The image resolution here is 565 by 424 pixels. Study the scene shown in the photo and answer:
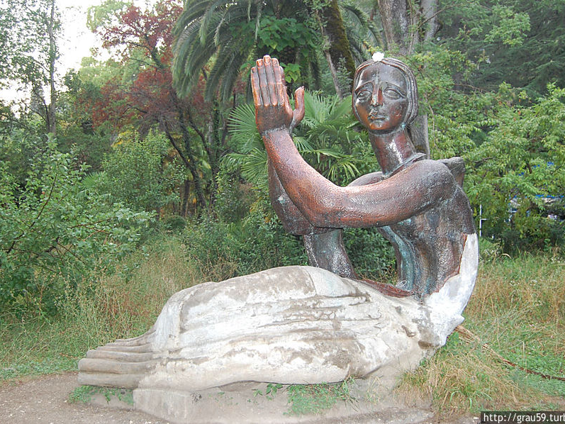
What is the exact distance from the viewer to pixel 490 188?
814cm

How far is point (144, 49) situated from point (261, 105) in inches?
730

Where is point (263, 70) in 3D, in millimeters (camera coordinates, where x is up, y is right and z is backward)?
(809, -109, -3094)

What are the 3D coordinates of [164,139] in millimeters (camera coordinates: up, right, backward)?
(1679, -2735, -12497)

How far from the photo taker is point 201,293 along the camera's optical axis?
2929 mm

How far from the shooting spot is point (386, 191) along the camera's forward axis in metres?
3.01

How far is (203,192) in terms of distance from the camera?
17669 millimetres

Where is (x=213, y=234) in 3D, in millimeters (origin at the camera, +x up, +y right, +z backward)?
(-344, -1070, -8335)

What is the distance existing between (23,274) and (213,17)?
8232 millimetres

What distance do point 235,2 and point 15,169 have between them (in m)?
7.77

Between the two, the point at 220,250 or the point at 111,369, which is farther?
the point at 220,250

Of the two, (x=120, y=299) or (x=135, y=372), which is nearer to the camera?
(x=135, y=372)

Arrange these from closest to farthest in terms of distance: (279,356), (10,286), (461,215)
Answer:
(279,356) → (461,215) → (10,286)

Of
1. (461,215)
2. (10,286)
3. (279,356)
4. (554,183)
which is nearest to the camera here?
(279,356)

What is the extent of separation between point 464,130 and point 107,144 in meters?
12.9

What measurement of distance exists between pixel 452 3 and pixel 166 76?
32.6 ft

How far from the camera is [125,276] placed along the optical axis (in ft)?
19.0

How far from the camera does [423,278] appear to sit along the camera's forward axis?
135 inches

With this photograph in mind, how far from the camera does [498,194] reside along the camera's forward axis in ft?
27.7

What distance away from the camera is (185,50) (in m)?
12.6

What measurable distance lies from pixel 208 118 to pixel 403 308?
16148 mm

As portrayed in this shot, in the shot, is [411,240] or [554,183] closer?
[411,240]

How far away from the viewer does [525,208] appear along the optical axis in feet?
28.7
